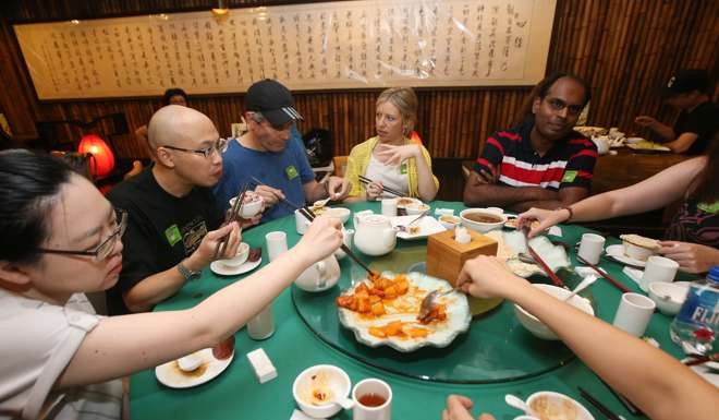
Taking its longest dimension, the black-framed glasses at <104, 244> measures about 15 cm.
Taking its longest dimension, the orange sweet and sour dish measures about 23 cm.
